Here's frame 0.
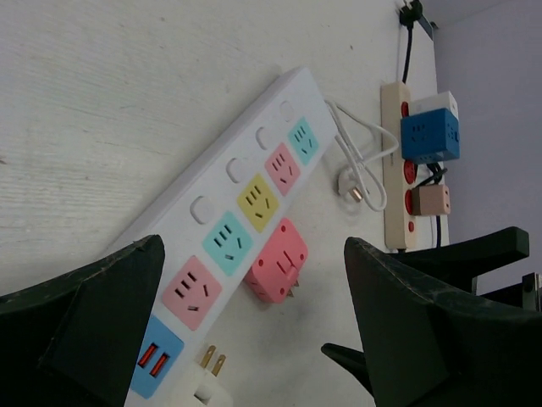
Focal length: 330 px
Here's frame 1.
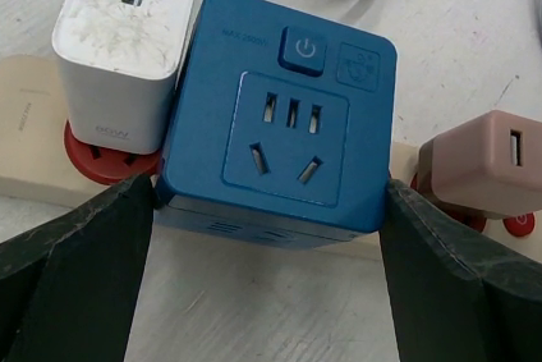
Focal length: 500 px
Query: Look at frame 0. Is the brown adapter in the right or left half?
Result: Right.
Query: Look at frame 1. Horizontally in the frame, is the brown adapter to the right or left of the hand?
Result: Right.
